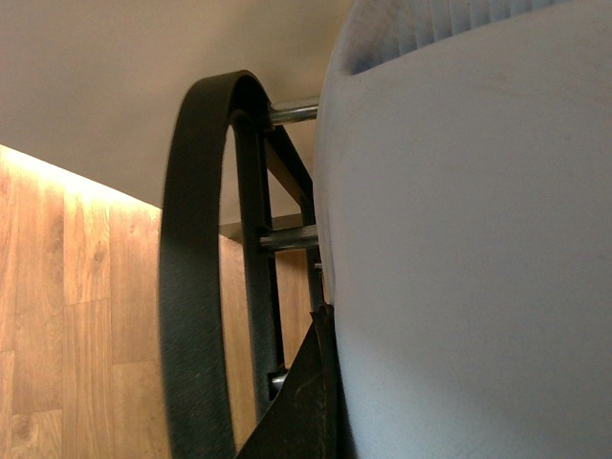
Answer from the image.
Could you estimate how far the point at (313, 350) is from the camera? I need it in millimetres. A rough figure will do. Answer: The scene depth at the point at (313, 350) is 73 millimetres.
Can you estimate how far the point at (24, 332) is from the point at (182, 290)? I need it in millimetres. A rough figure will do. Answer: The Euclidean distance from the point at (182, 290) to the point at (24, 332) measures 797 millimetres.
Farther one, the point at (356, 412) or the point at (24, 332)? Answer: Of the point at (356, 412) and the point at (24, 332), the one with the larger depth is the point at (24, 332).
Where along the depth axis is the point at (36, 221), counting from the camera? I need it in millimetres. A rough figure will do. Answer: The estimated depth of the point at (36, 221) from the camera is 741 millimetres.
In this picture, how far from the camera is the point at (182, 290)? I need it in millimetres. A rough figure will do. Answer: Along the camera's viewing axis, the point at (182, 290) is 86 millimetres out.
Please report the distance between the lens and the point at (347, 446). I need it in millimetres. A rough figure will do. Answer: From the viewpoint of this photo, the point at (347, 446) is 68 millimetres away.
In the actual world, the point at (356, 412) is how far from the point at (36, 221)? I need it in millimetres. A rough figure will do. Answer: The 3D distance between the point at (356, 412) and the point at (36, 221) comes to 862 millimetres.
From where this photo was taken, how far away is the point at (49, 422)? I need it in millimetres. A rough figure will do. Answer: The z-distance from the camera to the point at (49, 422) is 650 millimetres.
